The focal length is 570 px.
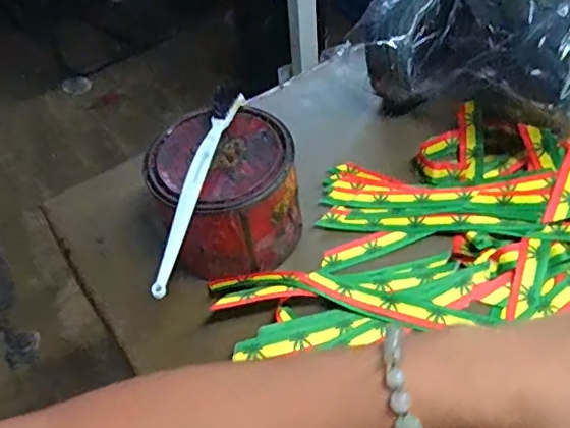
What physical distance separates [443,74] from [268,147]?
7.41 inches

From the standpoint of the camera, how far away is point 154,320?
42.2 centimetres

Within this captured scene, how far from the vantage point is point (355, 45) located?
51.4cm

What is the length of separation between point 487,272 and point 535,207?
6.5 cm

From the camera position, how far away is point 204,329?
1.341 ft

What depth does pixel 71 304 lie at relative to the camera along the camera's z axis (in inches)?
54.24

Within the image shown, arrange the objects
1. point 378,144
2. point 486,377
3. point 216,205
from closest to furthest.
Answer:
point 486,377, point 216,205, point 378,144

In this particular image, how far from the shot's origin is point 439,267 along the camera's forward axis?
1.386 ft

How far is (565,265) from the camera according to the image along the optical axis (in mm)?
410

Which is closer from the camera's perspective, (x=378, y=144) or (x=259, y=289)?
(x=259, y=289)

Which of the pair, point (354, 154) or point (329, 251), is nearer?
point (329, 251)

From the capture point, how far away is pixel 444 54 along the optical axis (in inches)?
19.16

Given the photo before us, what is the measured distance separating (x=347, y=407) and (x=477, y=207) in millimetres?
250

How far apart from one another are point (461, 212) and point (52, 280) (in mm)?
1166

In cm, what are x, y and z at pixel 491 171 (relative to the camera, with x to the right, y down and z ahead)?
(17.1, -3.5, 47.5)

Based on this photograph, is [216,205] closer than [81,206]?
Yes

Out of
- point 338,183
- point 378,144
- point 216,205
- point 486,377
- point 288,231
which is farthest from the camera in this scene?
point 378,144

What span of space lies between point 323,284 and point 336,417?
0.163 m

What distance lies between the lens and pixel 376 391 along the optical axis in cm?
23.9

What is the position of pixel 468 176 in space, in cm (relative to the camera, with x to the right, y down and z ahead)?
(15.1, -3.1, 47.1)

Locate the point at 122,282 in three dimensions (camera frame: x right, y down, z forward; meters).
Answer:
(-0.125, 0.053, 0.440)

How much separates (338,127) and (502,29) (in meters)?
0.168

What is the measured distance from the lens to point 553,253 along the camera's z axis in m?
0.412
